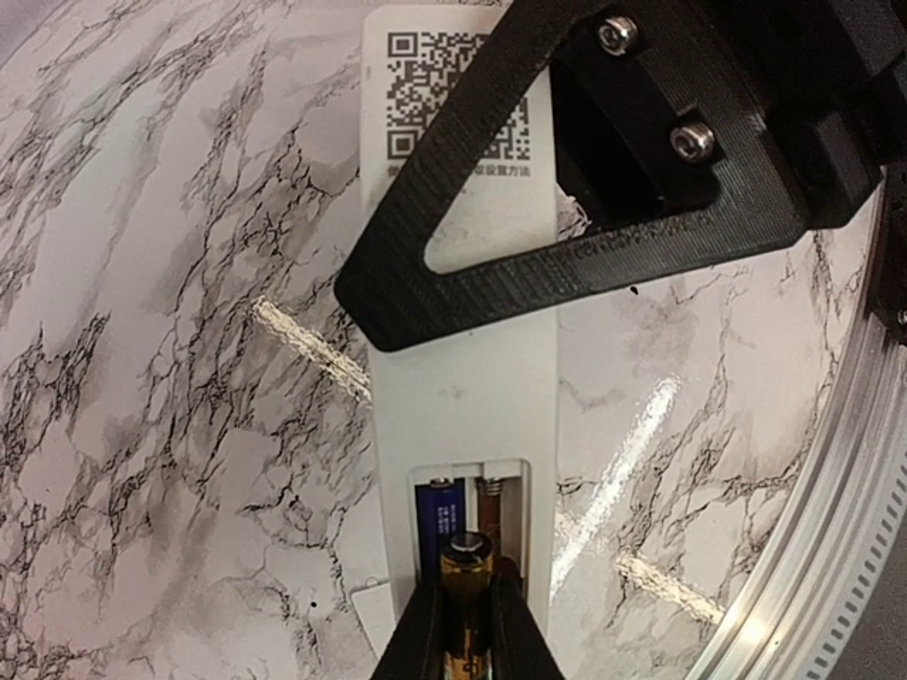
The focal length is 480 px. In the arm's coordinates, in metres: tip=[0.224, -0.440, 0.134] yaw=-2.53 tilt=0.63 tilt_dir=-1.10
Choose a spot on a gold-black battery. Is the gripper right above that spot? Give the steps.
Gold-black battery: at (468, 556)
Going straight down, the gripper lands at: (467, 598)
Gap right in the picture ≈ -0.001 m
Gap up in the picture ≈ 0.011 m
Picture right, in the arm's axes = (cos(yaw), sin(yaw)) = (cos(-2.53), sin(-2.53)) = (-0.819, -0.574)
Picture up, in the arm's axes = (-sin(yaw), cos(yaw)) = (0.574, -0.819)
Move = gap right · picture right + gap up · picture up = -0.001 · (-0.819, -0.574) + 0.011 · (0.574, -0.819) = (0.007, -0.008) m
Target = tip + move = (0.224, -0.440) + (0.007, -0.008) = (0.231, -0.448) m
Length of the move = √(0.007² + (-0.008)²) = 0.011 m
Lined up (within 0.02 m)? 0.011 < 0.02, so yes
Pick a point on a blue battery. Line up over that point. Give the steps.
Blue battery: at (440, 499)
Going straight down, the gripper lands at: (467, 598)
Gap right in the picture ≈ -0.006 m
Gap up in the picture ≈ 0.023 m
Picture right, in the arm's axes = (cos(yaw), sin(yaw)) = (cos(-2.53), sin(-2.53)) = (-0.819, -0.574)
Picture up, in the arm's axes = (-sin(yaw), cos(yaw)) = (0.574, -0.819)
Move = gap right · picture right + gap up · picture up = -0.006 · (-0.819, -0.574) + 0.023 · (0.574, -0.819) = (0.018, -0.015) m
Target = tip + move = (0.224, -0.440) + (0.018, -0.015) = (0.242, -0.455) m
Length of the move = √(0.018² + (-0.015)²) = 0.023 m
Lined up before the move (within 0.02 m)? 0.023 ≥ 0.02, so no
